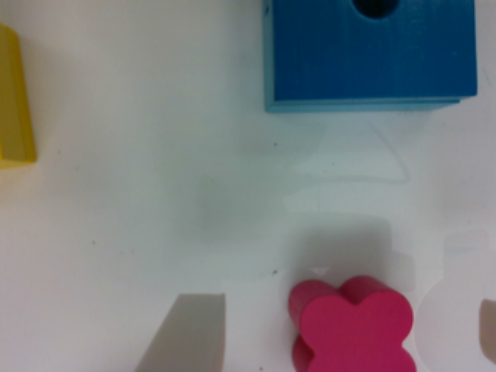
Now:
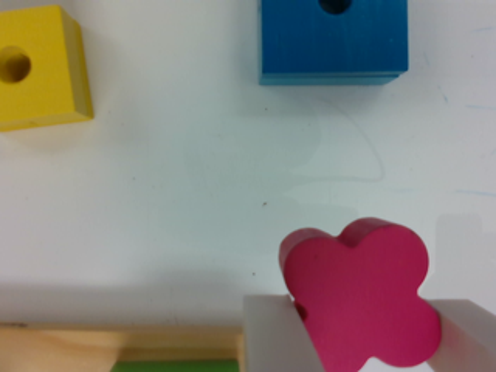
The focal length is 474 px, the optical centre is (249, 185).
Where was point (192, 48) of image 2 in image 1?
[174, 63]
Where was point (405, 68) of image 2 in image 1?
[473, 93]
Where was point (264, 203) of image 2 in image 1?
[274, 271]
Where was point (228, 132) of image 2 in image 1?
[225, 176]
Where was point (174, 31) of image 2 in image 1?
[148, 39]
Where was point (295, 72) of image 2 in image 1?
[321, 99]
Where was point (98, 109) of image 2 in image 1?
[43, 148]
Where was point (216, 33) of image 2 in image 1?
[206, 41]
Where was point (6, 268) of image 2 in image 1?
out of view
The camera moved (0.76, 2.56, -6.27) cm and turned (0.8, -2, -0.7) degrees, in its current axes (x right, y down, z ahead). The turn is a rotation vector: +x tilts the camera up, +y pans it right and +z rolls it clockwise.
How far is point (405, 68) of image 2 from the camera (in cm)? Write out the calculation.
In image 1: (473, 93)
Lens distortion: small
With the camera's turn undone = (473, 93) rotated by (-0.8, 2, 0.7) degrees = (494, 101)
Parallax in x = 494 - 405 = 89 px
Pixels from centre = 494 - 249 = 245 px
Depth = (focal length * move right - pixels from centre * move ahead) / parallax = (474 * 0.76 - 245 * (-6.27)) / 89 = (360.24 - (-1536.15)) / 89 = 1896.39 / 89 = 21.3 cm
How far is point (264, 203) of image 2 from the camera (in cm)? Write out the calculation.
In image 1: (274, 271)
Lens distortion: small
With the camera's turn undone = (274, 271) rotated by (-0.8, 2, 0.7) degrees = (290, 278)
Parallax in y = 278 - 203 = 75 px
Pixels from centre = 278 - 185 = 93 px
Depth = (focal length * move down - pixels from centre * move ahead) / parallax = (474 * 2.56 - 93 * (-6.27)) / 75 = (1213.44 - (-583.11)) / 75 = 1796.55 / 75 = 24.0 cm
